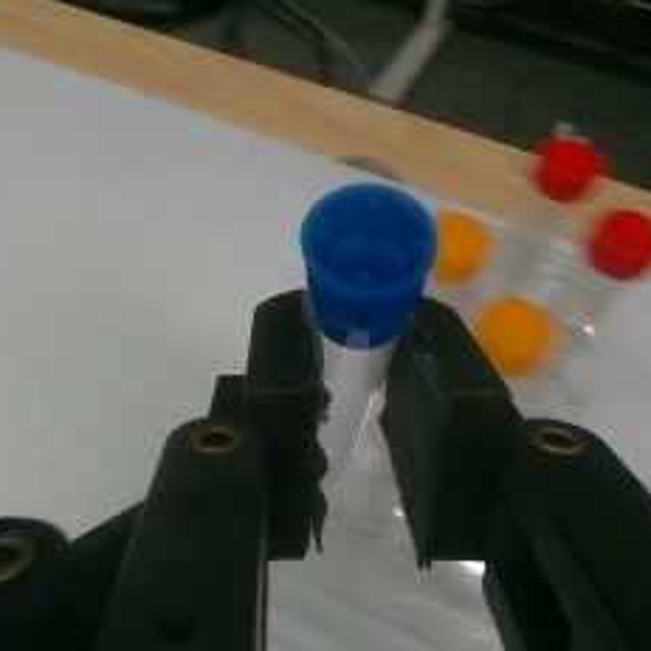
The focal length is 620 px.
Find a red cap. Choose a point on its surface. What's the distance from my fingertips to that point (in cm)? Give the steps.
Where the fingertips would meet: at (337, 348), depth: about 11.2 cm
Red cap: at (627, 238), depth: about 17.8 cm
Ahead = object depth - fingertip depth = 17.8 - 11.2 = 6.6 cm
Right of the fingertips: about 9.0 cm
Down from the fingertips: about -2.8 cm
Straight-line distance = sqrt(ahead^2 + right^2 + down^2) = sqrt(6.6^2 + 9.0^2 + (-2.8)^2) = 11.5 cm
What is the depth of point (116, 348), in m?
0.292
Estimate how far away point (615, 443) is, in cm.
28.0
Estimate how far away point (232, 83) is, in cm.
45.6
